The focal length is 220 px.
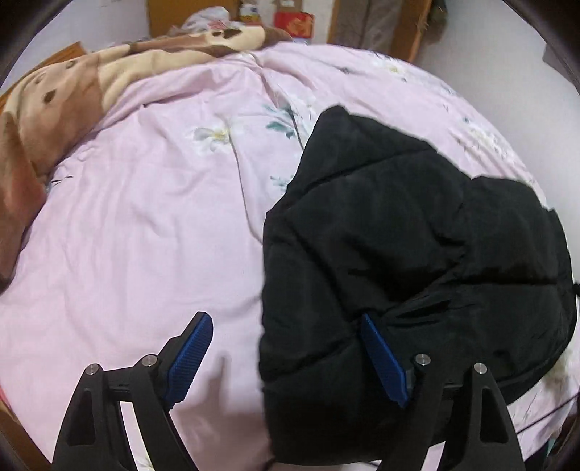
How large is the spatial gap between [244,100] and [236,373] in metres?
0.394

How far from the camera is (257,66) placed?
388 mm

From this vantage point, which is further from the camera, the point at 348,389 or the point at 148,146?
the point at 148,146

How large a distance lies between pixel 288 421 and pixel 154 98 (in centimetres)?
58.6

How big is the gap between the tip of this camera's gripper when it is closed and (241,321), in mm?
55

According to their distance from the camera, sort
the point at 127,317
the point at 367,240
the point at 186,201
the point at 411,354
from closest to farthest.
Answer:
the point at 411,354
the point at 367,240
the point at 127,317
the point at 186,201

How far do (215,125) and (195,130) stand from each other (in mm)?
30

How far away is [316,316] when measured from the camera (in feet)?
0.362

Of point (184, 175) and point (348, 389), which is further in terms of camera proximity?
point (184, 175)

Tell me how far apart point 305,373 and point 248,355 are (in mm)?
69

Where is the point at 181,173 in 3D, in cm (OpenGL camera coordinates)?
(-12.9, 9.8, -23.9)

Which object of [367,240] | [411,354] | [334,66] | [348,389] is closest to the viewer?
[411,354]

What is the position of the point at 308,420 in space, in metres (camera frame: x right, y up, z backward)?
(0.010, -0.086, -0.093)

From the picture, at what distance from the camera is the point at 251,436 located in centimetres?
12.2

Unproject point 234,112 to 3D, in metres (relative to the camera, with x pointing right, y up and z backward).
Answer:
(-0.083, 0.222, -0.295)

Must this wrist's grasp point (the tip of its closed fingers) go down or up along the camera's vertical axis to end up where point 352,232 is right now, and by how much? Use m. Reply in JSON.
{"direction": "up", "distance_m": 0.047}

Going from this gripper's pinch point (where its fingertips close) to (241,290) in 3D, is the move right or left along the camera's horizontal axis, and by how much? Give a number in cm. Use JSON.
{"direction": "left", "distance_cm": 3.8}

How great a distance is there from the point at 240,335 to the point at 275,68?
1.887ft

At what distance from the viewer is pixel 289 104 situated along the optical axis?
31.1 centimetres

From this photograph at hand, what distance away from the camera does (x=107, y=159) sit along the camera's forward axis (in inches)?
10.11

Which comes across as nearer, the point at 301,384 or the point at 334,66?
the point at 301,384

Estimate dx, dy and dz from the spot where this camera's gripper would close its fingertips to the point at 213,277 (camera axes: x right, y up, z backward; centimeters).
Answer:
(-6.4, 1.5, -5.5)

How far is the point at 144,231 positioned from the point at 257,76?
15.76 inches

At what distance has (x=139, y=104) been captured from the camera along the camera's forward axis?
33.2 cm

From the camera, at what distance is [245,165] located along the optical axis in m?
0.245

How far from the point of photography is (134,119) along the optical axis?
30.6cm

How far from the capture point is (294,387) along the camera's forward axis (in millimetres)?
99
